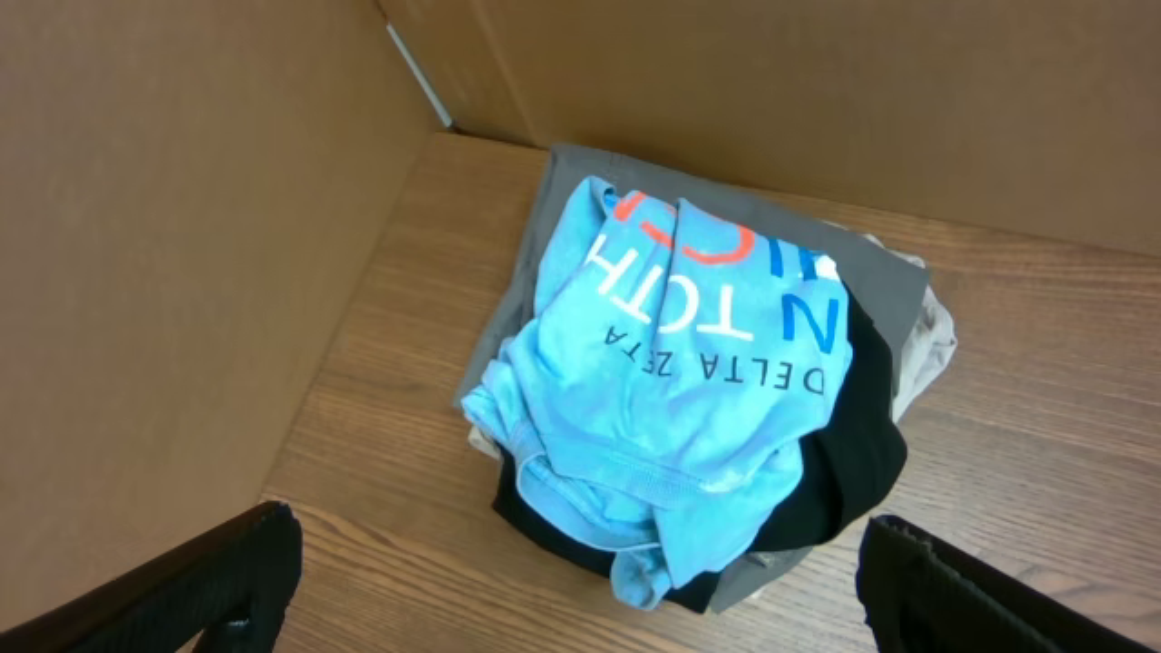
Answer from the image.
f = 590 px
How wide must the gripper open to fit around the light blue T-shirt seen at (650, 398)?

roughly 175 mm

